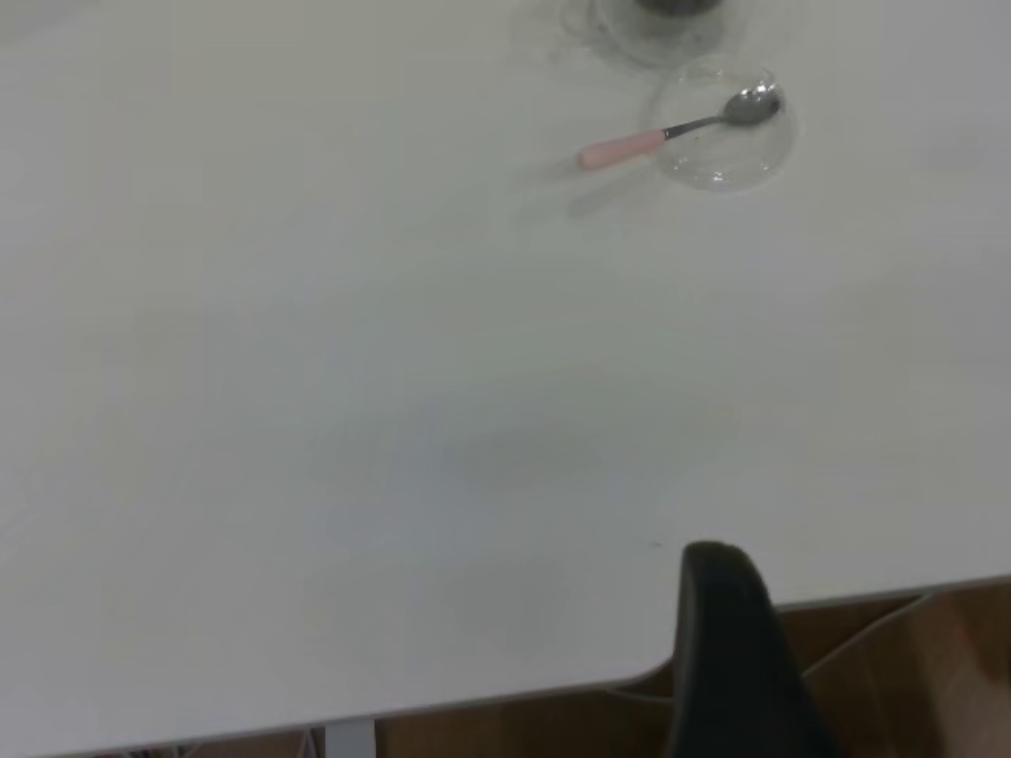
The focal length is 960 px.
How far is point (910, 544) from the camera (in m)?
0.472
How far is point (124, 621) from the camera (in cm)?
46.7
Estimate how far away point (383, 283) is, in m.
0.541
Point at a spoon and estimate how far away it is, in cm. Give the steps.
Pixel: (752, 106)
Opposite edges: (581, 163), (778, 97)
Size in pixels = sqrt((778 - 581)**2 + (163 - 97)**2) = 208 px
True size ~ 12.7 cm
Distance from the camera = focal length * true size / size in pixels = 960 * 12.7 / 208 = 58.6 cm
